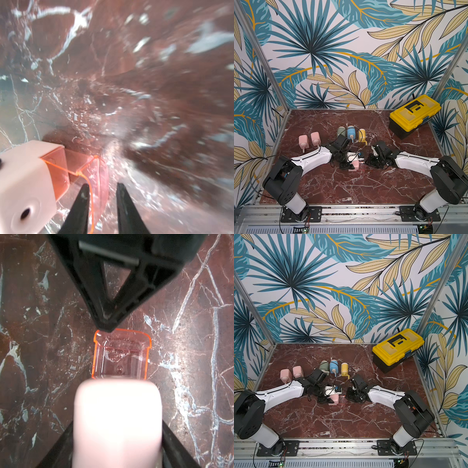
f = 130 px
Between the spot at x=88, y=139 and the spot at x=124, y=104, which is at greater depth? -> spot at x=88, y=139
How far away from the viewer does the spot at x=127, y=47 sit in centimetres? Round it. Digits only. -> 9
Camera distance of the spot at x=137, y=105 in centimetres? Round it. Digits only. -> 10
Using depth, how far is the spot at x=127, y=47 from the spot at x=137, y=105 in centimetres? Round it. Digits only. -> 4
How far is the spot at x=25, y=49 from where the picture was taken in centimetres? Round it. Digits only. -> 14
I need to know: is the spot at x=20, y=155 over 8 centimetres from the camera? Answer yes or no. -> Yes.
